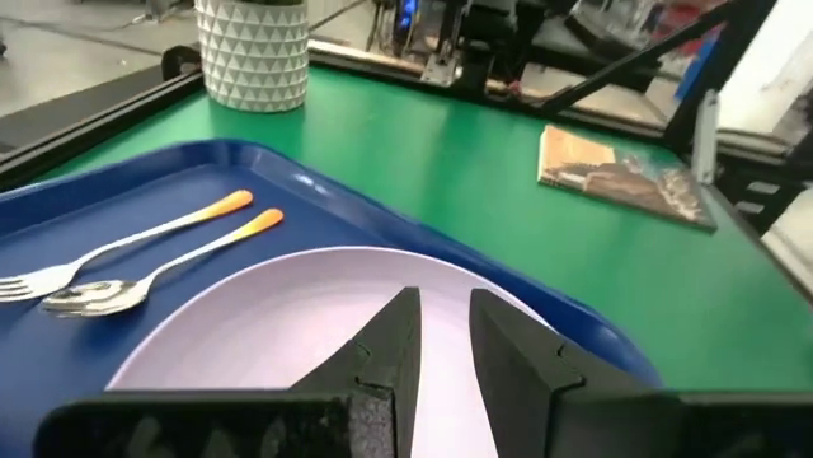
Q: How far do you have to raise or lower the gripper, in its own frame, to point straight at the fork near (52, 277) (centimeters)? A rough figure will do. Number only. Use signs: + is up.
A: -6
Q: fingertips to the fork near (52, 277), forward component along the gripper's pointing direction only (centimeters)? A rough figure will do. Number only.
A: 14
